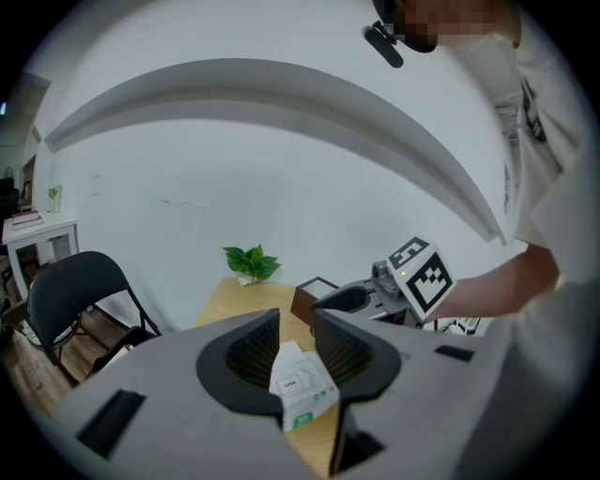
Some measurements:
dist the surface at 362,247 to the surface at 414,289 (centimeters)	49.8
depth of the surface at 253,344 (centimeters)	7.5
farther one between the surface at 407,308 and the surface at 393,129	surface at 393,129
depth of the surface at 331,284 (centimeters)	47.6
